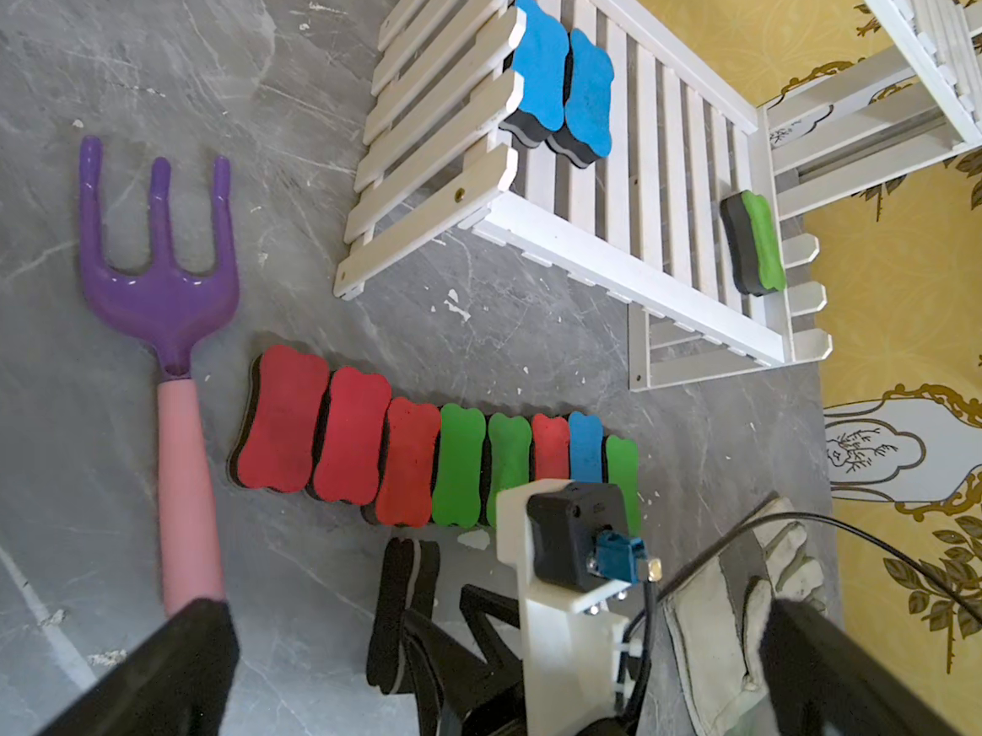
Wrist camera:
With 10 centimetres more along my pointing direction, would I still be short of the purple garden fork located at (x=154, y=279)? Yes
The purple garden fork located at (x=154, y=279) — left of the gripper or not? Yes
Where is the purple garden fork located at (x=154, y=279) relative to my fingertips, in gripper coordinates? Left by 17.2 centimetres, down by 2.9 centimetres and forward by 20.5 centimetres
